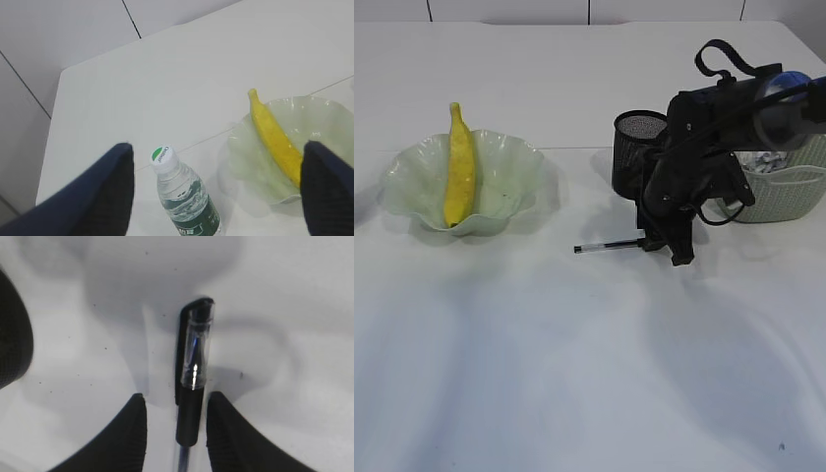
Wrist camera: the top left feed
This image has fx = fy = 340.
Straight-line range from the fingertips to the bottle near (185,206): 33.6 cm.
